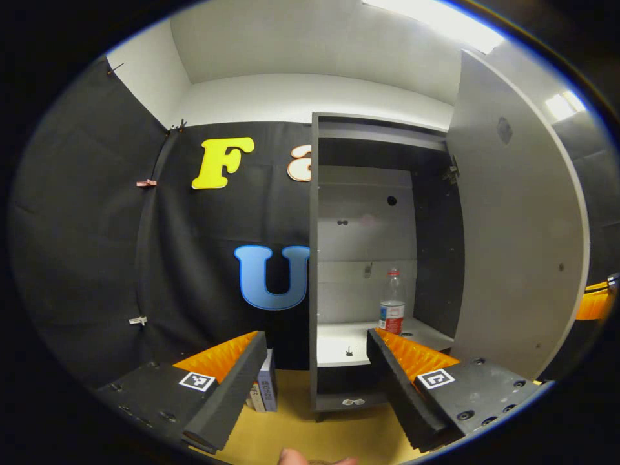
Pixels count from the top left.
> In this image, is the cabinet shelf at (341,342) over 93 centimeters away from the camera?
no
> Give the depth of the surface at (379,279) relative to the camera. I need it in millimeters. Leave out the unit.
617
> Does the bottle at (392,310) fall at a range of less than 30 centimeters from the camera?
no
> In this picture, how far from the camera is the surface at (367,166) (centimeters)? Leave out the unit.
66.2
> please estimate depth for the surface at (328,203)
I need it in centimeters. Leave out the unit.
65.7
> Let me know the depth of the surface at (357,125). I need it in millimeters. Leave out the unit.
441
